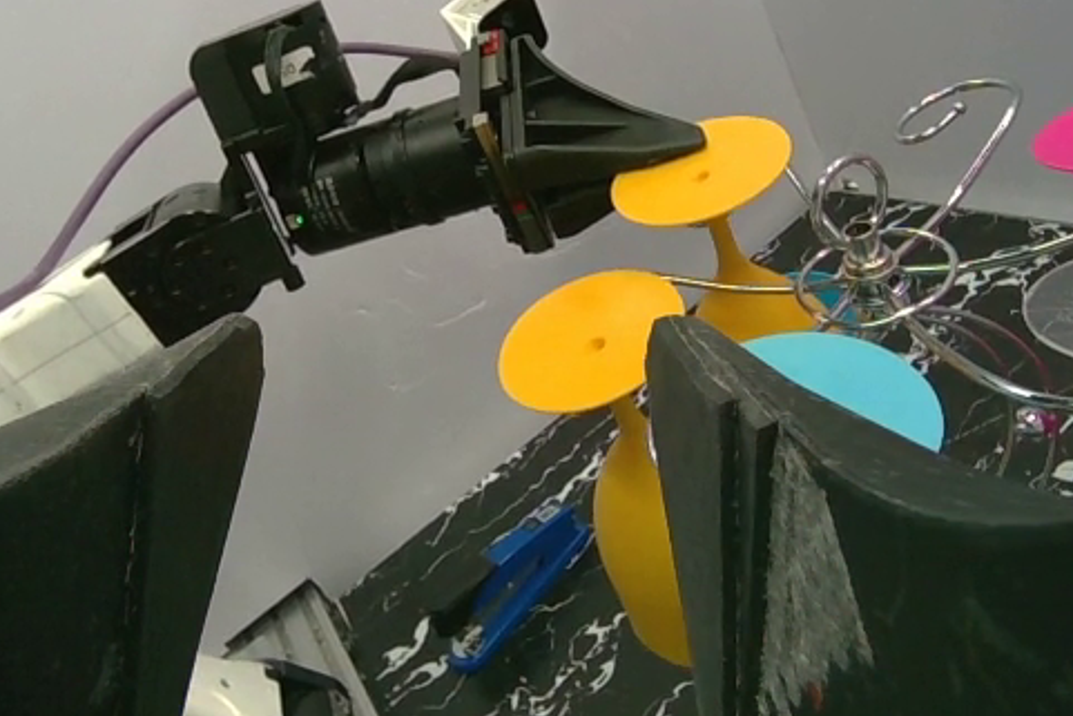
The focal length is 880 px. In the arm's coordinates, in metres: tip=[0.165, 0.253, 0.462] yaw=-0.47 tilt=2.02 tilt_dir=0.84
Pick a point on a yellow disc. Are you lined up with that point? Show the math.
Yellow disc: pixel (572, 355)
Going straight down, the gripper lands: below the picture
Gap right in the picture: about -0.007 m
Gap up in the picture: about 0.161 m
Picture right, in the arm's axes = (cos(yaw), sin(yaw)) = (cos(-0.47), sin(-0.47)) = (0.892, -0.453)
Picture up, in the arm's axes = (-sin(yaw), cos(yaw)) = (0.453, 0.892)
Move = gap right * picture right + gap up * picture up = -0.007 * (0.892, -0.453) + 0.161 * (0.453, 0.892) = (0.067, 0.147) m
New position = tip + move = (0.165, 0.253) + (0.067, 0.147) = (0.232, 0.400) m
Distance to move = sqrt(0.067^2 + 0.147^2) = 0.162 m
Lined up (within 0.02 m)? 0.162 >= 0.02, so no
